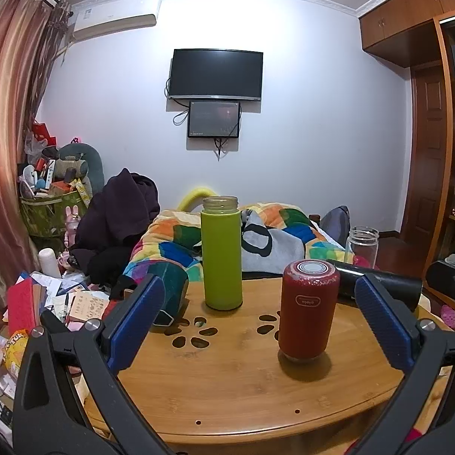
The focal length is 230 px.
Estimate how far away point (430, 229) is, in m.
1.919
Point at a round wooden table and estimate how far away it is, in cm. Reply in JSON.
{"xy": [246, 388], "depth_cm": 19.9}
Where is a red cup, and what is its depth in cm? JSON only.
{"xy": [309, 311], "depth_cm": 20.8}
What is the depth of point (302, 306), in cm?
20.8
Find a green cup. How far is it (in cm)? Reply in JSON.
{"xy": [221, 255], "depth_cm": 33.6}
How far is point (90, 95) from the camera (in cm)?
139.5
